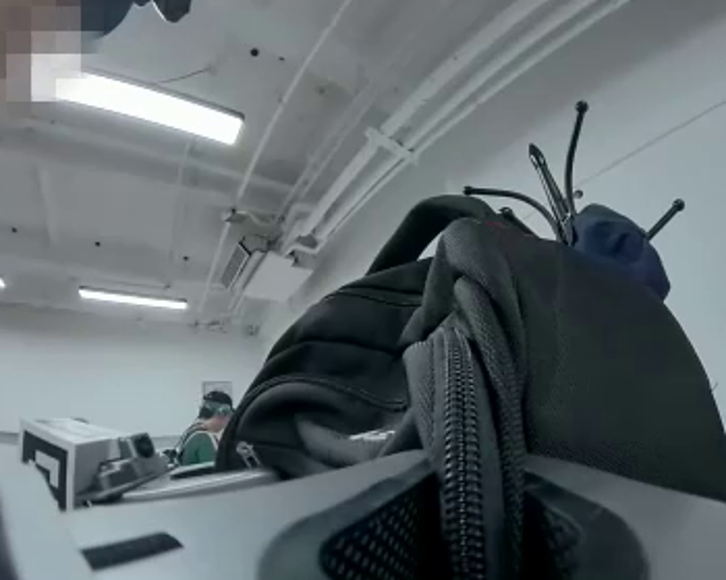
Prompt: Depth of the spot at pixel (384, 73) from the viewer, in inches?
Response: 74.3 inches.

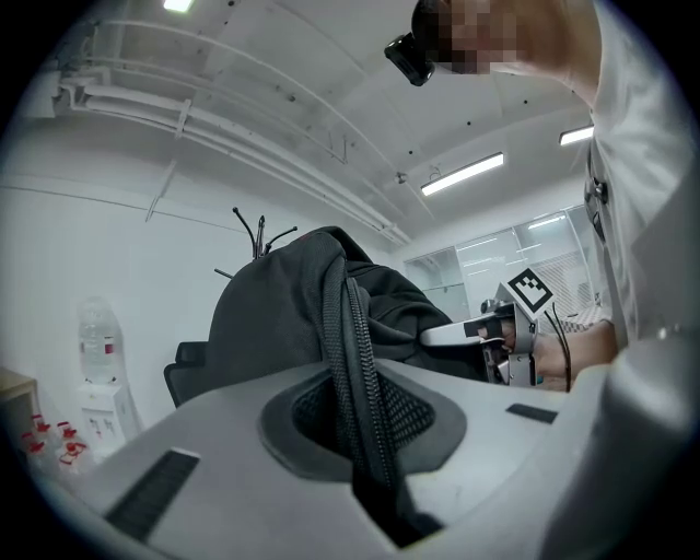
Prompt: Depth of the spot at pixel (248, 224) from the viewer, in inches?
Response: 59.3 inches.

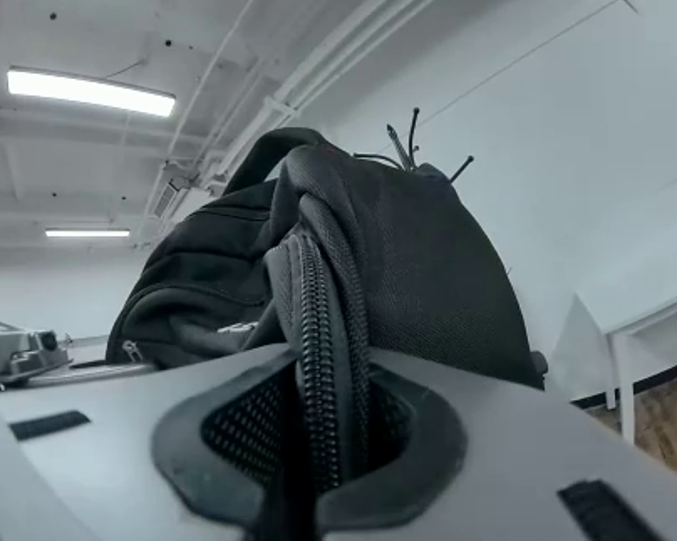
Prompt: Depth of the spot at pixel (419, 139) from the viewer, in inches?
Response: 64.1 inches.

